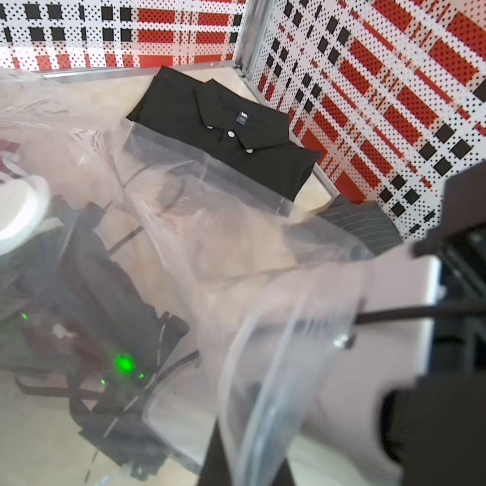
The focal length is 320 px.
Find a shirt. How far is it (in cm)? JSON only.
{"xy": [194, 112], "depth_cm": 53.2}
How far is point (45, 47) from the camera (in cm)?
52.7
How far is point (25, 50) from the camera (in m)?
0.52
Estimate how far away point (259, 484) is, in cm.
6.2
